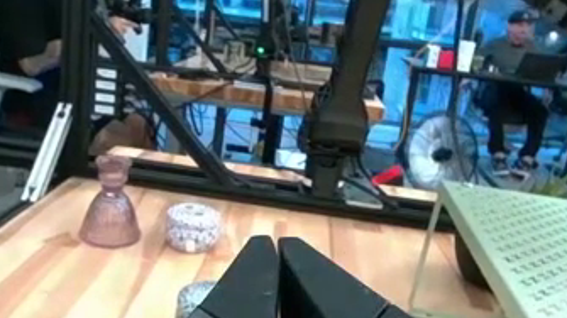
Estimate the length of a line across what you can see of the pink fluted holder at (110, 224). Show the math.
Physical size ≈ 9.9 cm
Edges: (110, 156), (110, 247)
Size in pixels = 247 − 156 = 91 px
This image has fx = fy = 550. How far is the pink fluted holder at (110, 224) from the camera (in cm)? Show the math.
Distance from the camera = focal length × physical size ÷ size in pixels = 550 × 9.9 ÷ 91 = 59.8 cm
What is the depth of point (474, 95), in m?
3.67
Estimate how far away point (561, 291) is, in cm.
31.0
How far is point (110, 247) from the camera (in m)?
0.60
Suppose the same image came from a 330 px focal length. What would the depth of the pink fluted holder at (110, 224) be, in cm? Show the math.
Distance from the camera = focal length × physical size ÷ size in pixels = 330 × 9.9 ÷ 91 = 35.9 cm
